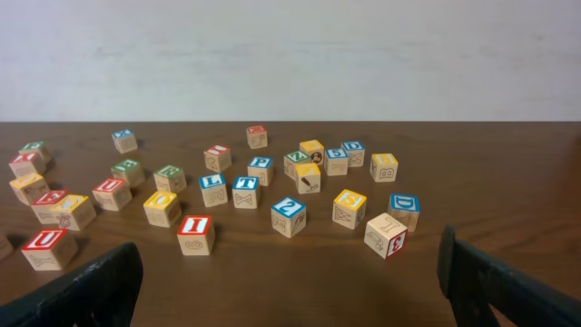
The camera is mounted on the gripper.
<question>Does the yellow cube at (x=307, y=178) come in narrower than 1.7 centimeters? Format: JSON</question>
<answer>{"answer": false}</answer>
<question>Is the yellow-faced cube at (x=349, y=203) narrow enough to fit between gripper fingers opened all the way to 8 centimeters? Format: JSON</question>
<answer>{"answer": true}</answer>
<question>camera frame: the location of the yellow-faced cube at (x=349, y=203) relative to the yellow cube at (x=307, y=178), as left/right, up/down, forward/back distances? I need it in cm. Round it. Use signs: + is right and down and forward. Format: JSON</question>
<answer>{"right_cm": 5, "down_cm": 3, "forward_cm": -6}</answer>
